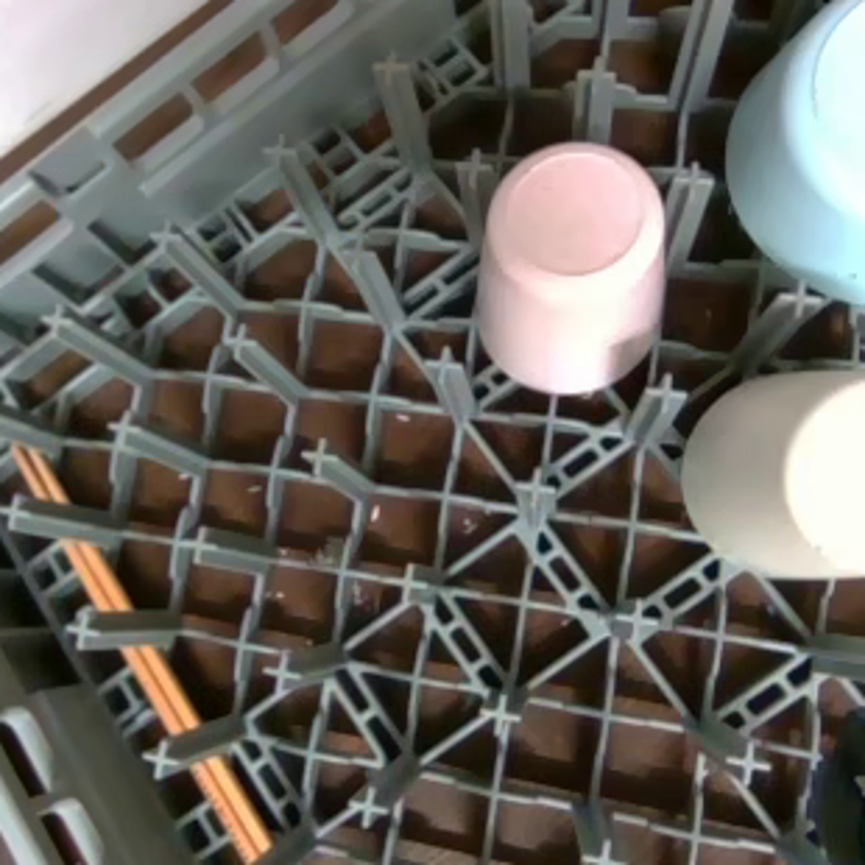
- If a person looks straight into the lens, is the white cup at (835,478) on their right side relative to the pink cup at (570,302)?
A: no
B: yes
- A
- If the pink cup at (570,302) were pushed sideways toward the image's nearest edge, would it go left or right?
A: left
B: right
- B
